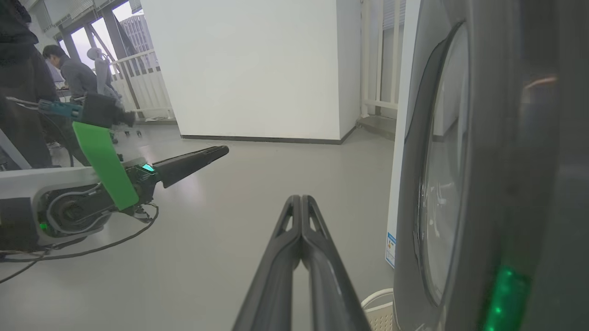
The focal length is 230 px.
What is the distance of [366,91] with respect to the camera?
6.125 feet

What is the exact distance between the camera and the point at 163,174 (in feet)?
0.72

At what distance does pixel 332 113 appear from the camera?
1597 mm

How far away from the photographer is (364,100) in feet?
6.26

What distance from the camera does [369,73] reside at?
5.904 ft

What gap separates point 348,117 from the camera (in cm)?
176.2

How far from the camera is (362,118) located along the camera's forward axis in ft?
6.56

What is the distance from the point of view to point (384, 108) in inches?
71.75
